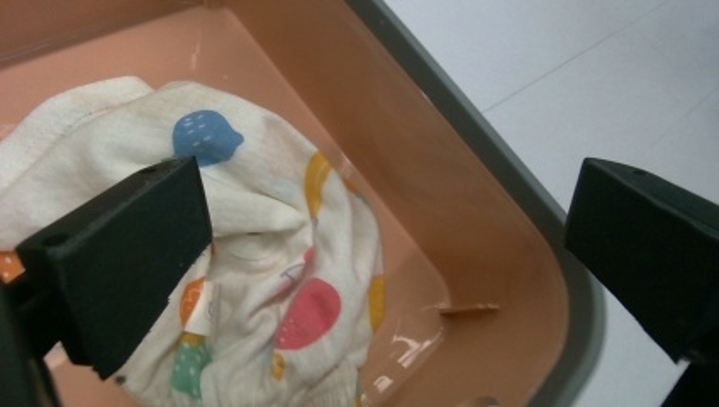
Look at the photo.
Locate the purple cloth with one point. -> Not visible
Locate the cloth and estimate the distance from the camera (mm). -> x=261, y=246, 163 mm
